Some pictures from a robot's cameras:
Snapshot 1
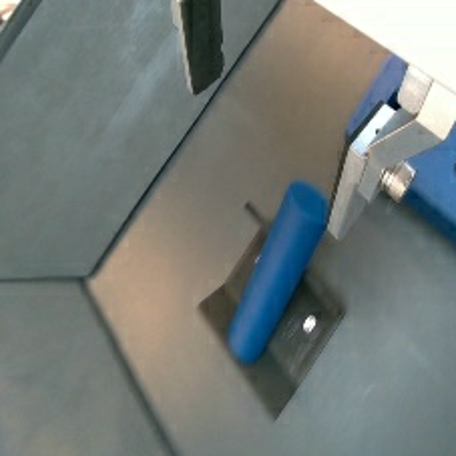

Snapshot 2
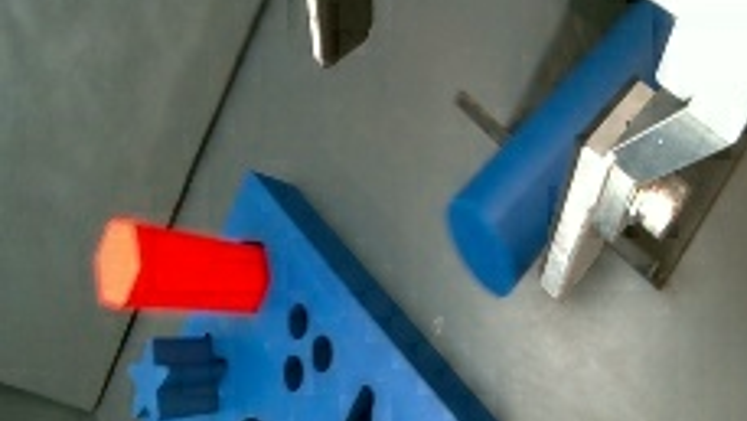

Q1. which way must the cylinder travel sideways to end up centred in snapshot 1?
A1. left

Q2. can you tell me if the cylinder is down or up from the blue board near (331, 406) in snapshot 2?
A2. up

